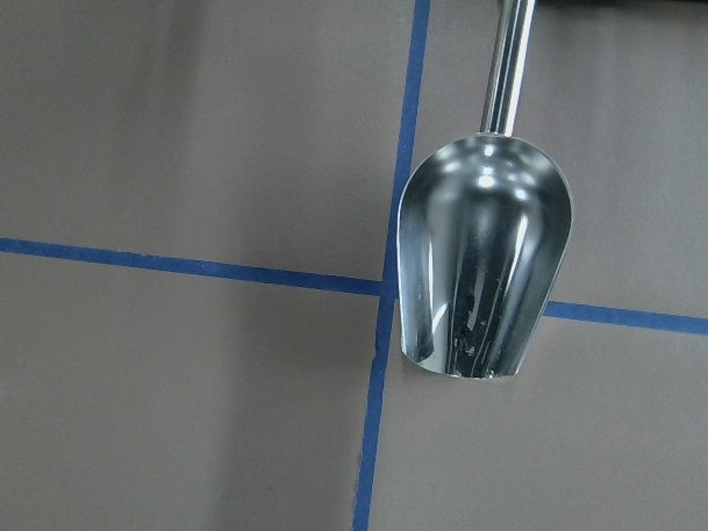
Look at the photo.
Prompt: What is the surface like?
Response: It is a flat grey surface marked with crossing blue lines.

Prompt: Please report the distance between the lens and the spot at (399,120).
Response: Close to 13.9 in.

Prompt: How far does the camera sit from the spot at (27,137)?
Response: It's 15.3 in away.

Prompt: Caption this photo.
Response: An empty, shiny metal scoop lies on a grey surface with blue lines.

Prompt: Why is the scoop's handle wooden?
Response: It isn't; the handle is shiny metal.

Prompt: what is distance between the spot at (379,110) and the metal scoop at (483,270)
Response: They're about 5.0 in apart.

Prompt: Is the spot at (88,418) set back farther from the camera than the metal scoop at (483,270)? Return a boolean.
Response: true

